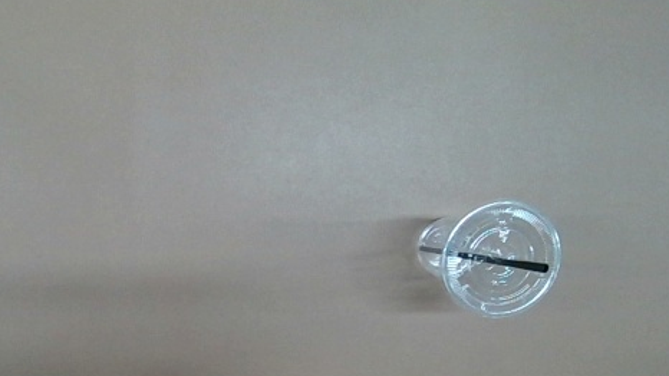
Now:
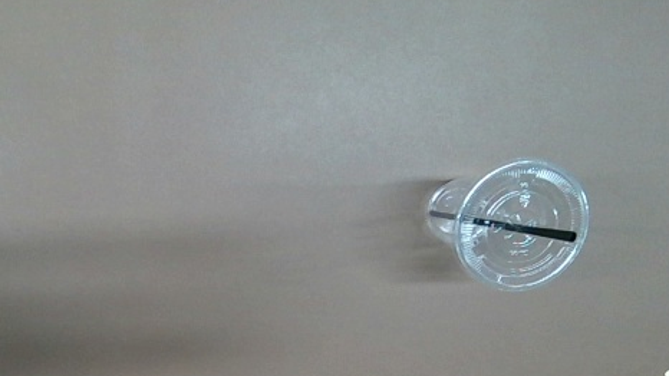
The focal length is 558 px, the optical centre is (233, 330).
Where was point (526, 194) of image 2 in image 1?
[504, 231]
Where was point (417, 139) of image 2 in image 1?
[407, 182]
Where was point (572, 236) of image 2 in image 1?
[545, 267]
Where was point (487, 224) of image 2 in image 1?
[470, 257]
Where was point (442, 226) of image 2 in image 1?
[432, 260]
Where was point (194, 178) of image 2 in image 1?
[204, 212]
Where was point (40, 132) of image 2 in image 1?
[65, 168]
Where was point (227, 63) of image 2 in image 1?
[237, 111]
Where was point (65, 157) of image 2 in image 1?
[86, 190]
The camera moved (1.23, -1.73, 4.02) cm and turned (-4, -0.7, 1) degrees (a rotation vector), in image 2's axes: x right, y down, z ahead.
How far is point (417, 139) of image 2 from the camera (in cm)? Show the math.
In image 1: (407, 182)
Lens distortion: small
Corrected for the turn = (407, 182) rotated by (4, 0.7, -1) degrees = (415, 136)
Parallax in y = 136 - 139 = -3 px, too small to triangulate
Estimated depth ≈ 52.8 cm
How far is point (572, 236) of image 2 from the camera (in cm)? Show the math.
In image 1: (545, 267)
Lens distortion: small
Corrected for the turn = (545, 267) rotated by (4, 0.7, -1) degrees = (556, 221)
Parallax in x = 556 - 572 = -16 px
Pixels from centre = 556 - 233 = 323 px
Depth = (focal length · move right - pixels from centre · move ahead) / parallax = (558 · 1.23 - 323 · 4.02) / (-16) = (686.34 - 1298.46) / (-16) = -612.12 / (-16) = 38.3 cm
